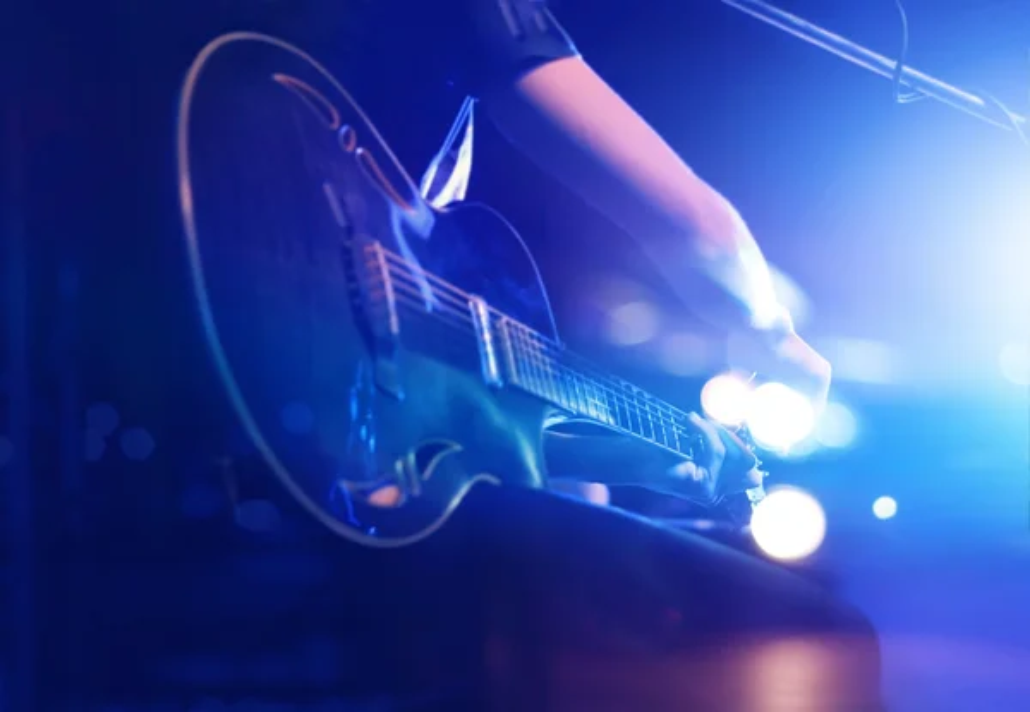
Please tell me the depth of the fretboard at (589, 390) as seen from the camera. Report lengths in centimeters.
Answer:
Roughly 132.9 cm from the viewpoint.
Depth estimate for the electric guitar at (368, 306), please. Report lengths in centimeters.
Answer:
Maybe 120.4 cm.
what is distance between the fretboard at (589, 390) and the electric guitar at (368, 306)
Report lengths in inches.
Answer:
roughly 8.9 in
